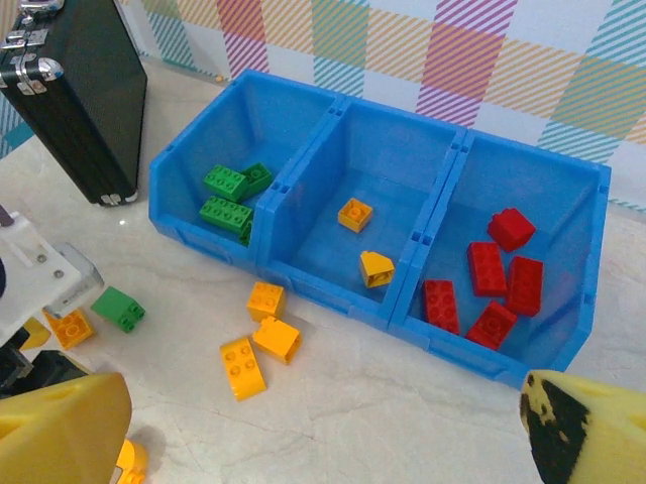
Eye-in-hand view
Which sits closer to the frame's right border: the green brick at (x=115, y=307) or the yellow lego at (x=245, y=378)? The yellow lego
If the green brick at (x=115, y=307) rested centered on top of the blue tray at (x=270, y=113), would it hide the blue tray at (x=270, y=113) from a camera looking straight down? No
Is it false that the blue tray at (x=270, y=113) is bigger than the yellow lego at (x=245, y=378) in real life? No
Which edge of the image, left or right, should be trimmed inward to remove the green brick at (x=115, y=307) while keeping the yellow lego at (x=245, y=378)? Left
